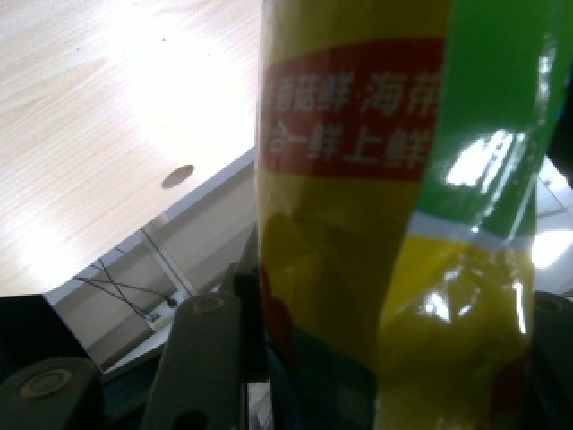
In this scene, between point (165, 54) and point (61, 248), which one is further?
point (61, 248)

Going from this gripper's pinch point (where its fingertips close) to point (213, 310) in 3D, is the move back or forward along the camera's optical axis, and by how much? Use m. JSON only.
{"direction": "back", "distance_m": 0.035}

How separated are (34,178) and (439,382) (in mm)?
398

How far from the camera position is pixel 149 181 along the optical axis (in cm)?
52.2

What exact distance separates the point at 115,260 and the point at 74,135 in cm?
165.7

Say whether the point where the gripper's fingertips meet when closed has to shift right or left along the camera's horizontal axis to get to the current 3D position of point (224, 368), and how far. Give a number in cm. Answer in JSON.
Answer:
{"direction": "left", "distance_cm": 2.8}

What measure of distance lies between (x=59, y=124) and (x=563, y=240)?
9.253ft

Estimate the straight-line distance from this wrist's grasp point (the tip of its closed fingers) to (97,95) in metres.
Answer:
0.281

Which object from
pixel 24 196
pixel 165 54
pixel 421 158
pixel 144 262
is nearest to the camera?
pixel 421 158

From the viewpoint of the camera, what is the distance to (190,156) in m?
0.532

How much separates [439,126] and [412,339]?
0.031 meters

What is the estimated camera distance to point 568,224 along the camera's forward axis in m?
2.323

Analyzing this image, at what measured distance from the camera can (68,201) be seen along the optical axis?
1.448 ft

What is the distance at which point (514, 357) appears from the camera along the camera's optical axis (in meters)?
0.058

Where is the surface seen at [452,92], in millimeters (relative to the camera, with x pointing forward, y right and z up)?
(49, 22, 16)

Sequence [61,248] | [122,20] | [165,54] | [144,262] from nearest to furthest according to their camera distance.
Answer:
1. [122,20]
2. [165,54]
3. [61,248]
4. [144,262]

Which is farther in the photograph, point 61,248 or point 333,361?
point 61,248

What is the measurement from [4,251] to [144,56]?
300 millimetres

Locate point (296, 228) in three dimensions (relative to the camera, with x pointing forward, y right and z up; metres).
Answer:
(0.062, 0.002, -0.002)

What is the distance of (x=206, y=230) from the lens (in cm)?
186.0

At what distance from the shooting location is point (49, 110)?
299mm

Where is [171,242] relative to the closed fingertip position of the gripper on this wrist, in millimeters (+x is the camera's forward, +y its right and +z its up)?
(1748, -550, -123)

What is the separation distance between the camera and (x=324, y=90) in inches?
2.18

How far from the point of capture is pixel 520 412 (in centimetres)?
6.0

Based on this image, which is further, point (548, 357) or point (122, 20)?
point (122, 20)

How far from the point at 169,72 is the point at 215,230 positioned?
5.071 feet

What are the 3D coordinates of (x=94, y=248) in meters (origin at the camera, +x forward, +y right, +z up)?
(0.621, -0.293, -0.051)
